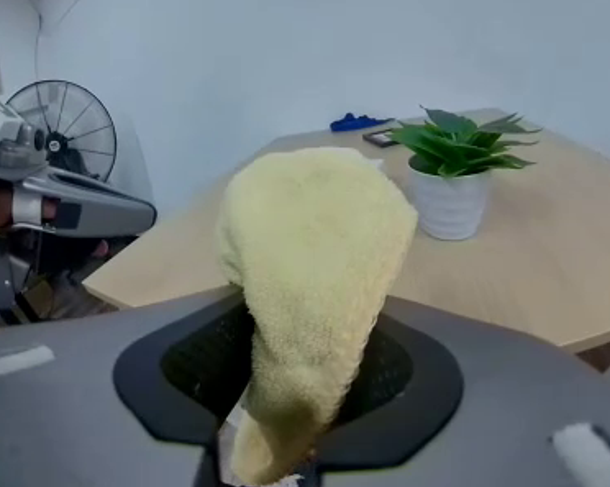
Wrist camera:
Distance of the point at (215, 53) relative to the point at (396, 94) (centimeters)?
roughly 89.6 centimeters
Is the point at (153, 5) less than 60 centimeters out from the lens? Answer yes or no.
no
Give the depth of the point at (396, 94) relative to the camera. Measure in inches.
roughly 34.5 inches
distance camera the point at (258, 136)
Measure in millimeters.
roughly 1151 millimeters
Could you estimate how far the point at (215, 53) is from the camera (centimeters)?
roughly 91.8 centimeters
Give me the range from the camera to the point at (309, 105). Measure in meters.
roughly 0.993 meters
